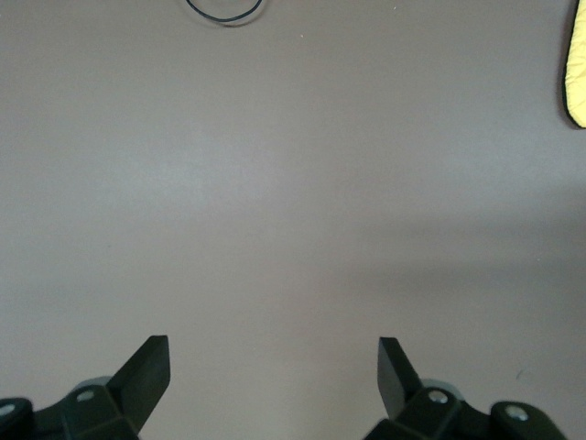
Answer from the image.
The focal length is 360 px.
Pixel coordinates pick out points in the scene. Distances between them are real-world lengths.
[INFO] straight-line distance the spot at (188, 34) to the spot at (120, 125): 190 millimetres
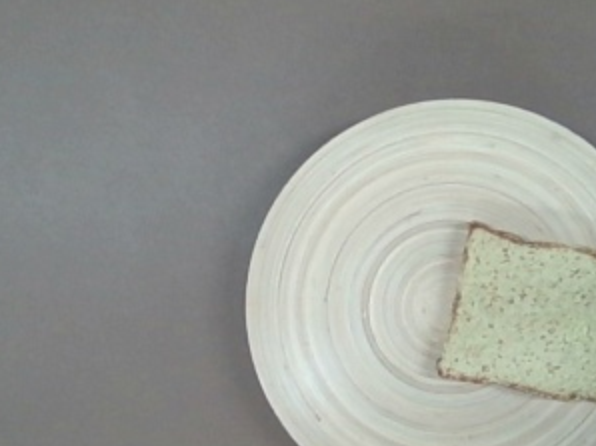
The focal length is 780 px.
[INFO] straight-line distance the spot at (283, 371) to the spot at (211, 119): 198 millimetres
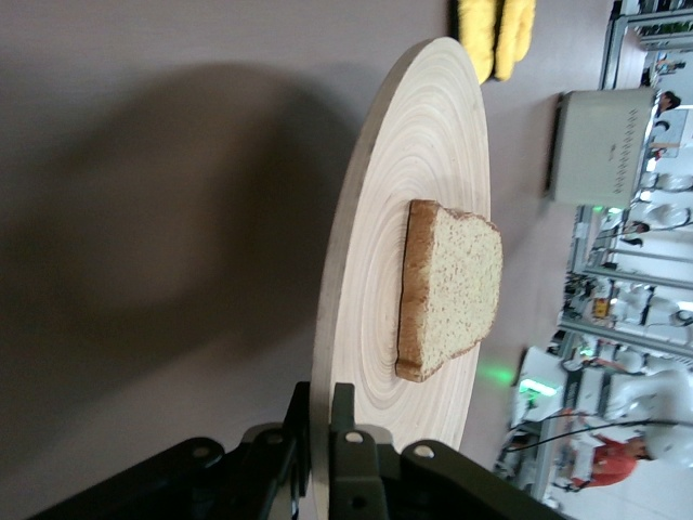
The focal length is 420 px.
[INFO] straight-line distance the spot at (157, 171) to the spot at (413, 397): 208 millimetres
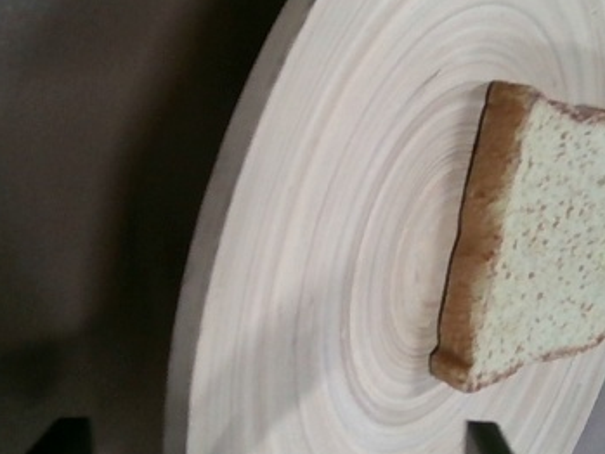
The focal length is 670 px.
[INFO] straight-line distance the spot at (137, 210) to the spot at (94, 264): 16 millimetres
